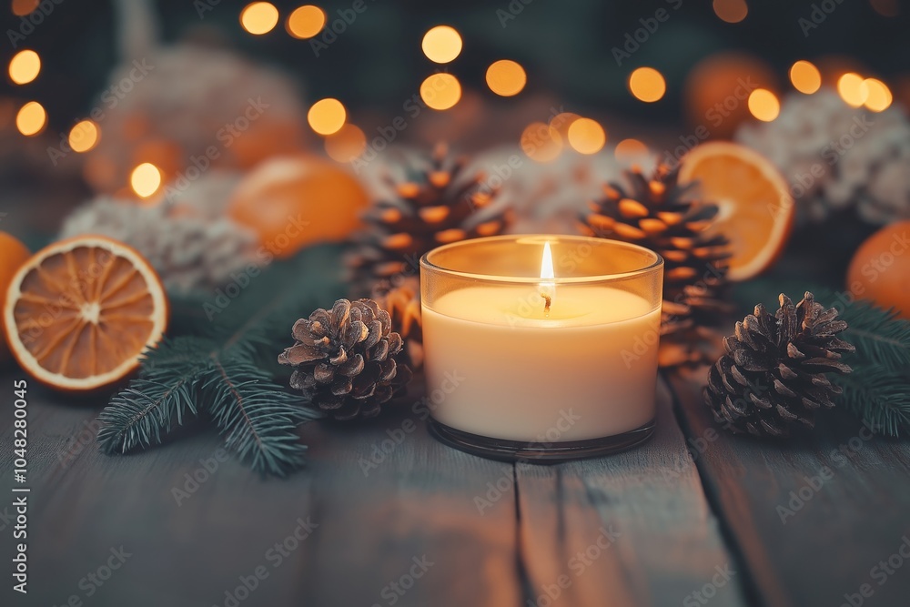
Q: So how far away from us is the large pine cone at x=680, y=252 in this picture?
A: 47.5 cm
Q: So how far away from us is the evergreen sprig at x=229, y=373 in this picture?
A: 44.0 cm
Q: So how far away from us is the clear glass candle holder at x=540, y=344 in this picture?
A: 40.6 cm
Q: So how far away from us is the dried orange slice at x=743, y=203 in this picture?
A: 54.8 cm
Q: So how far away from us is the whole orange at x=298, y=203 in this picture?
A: 60.9 cm
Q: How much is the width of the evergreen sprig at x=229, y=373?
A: 6.4 cm
